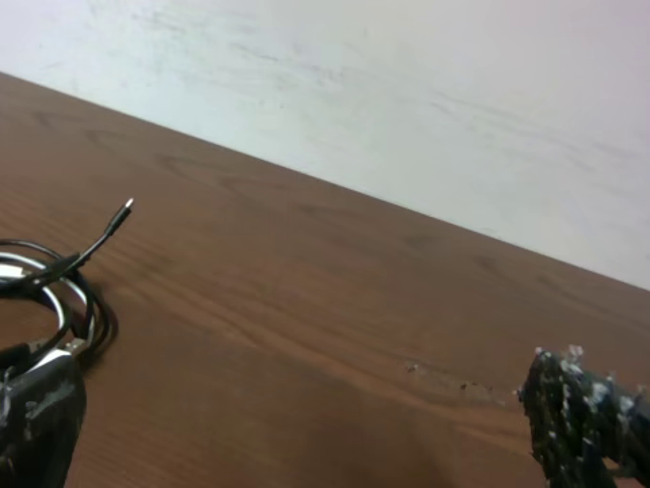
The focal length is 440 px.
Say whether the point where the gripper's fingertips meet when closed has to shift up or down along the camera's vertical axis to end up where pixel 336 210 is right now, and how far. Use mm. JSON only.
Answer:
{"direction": "up", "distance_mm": 76}

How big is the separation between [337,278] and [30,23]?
2.002 ft

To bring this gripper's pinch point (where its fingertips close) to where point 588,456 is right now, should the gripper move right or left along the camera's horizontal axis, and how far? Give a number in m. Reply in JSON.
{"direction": "right", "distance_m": 0.053}

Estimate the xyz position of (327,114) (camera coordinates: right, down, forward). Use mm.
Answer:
(2, -172, 586)

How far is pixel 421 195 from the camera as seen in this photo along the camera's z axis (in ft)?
1.993

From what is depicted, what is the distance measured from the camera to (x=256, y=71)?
1.907 feet

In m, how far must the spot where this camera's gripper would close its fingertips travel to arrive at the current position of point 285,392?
0.217

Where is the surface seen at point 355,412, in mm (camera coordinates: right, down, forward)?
(20, 115, 302)

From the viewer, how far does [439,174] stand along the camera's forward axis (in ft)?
1.933

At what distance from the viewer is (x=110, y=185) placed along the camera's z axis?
0.468 meters

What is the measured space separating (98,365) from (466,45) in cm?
49.9

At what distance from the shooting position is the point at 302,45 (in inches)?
21.82

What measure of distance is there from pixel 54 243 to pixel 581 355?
491 mm

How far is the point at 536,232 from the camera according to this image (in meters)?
0.595

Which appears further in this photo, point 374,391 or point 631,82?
point 631,82

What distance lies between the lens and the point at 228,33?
0.567 metres

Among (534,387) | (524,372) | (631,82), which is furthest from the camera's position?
(631,82)

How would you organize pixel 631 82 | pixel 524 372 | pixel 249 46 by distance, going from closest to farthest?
1. pixel 524 372
2. pixel 631 82
3. pixel 249 46

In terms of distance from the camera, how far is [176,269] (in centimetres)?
37.8

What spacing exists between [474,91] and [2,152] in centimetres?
55.1

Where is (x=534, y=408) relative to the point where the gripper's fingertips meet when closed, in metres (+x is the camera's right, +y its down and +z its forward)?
(0.051, 0.000, 0.001)

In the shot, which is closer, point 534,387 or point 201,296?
point 534,387

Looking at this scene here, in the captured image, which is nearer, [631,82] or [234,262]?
[234,262]

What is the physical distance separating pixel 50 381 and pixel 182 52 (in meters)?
0.606

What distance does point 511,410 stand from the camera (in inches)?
13.52

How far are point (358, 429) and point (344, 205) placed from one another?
0.330 m

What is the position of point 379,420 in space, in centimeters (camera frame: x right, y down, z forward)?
(3.7, 12.0, 30.2)
